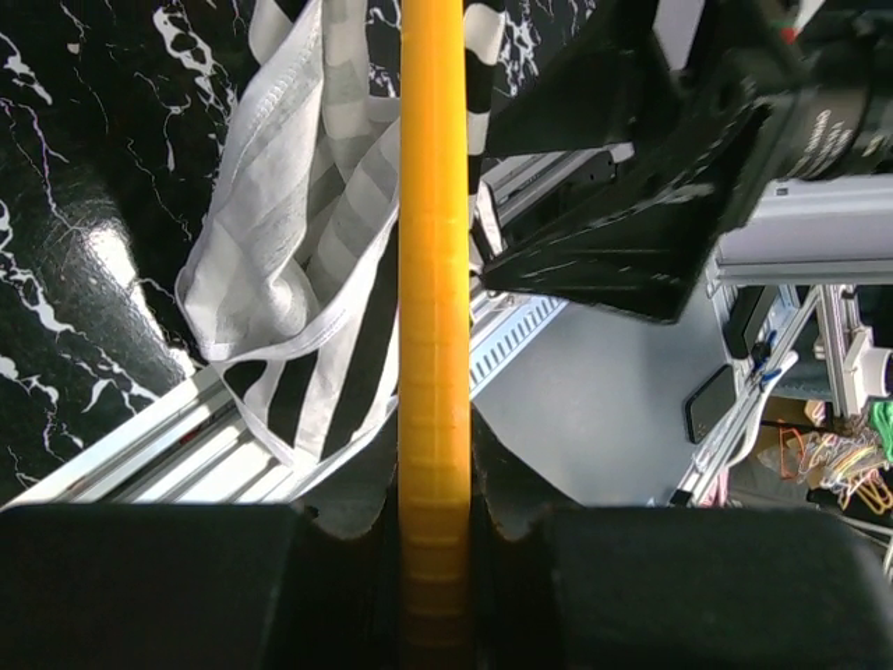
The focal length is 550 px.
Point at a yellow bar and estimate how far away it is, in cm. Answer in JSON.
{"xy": [436, 422], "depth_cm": 8.1}
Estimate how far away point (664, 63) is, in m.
0.25
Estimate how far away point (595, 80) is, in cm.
25.4
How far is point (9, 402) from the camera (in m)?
0.30
